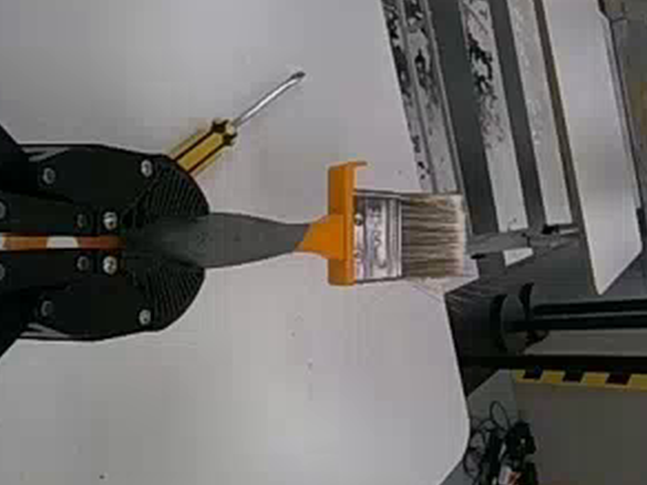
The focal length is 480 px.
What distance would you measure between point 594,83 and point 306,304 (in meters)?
1.186

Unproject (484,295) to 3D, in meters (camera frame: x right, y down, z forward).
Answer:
(0.776, 0.257, 2.279)

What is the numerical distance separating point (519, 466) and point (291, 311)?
7.341 feet

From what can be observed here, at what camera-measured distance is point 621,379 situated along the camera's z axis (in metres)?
2.020

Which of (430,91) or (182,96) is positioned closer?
(182,96)

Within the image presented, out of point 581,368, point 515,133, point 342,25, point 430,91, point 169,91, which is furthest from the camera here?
point 515,133

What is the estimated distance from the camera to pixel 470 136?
7.688ft

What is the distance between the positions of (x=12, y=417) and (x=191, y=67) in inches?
9.38

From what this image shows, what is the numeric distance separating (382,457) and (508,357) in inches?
49.76

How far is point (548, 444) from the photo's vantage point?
224.1 cm

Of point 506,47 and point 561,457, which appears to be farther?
point 506,47

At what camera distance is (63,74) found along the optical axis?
0.281 meters

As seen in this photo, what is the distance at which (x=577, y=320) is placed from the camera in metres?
2.122

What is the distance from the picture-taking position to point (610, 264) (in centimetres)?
111.8

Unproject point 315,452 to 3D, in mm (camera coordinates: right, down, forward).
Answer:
(-6, 166, 381)

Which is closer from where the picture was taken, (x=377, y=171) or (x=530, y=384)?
(x=377, y=171)

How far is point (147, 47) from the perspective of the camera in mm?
320

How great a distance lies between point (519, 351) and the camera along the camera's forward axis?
2411 millimetres

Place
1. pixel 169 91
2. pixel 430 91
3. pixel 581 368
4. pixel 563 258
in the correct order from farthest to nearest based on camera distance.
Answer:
pixel 563 258 > pixel 430 91 > pixel 581 368 > pixel 169 91

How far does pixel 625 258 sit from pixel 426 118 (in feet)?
3.387

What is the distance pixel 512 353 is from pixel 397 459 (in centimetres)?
213.4

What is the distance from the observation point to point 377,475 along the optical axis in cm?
43.0

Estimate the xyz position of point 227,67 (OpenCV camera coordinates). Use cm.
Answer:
(-7.1, -13.1, 36.3)
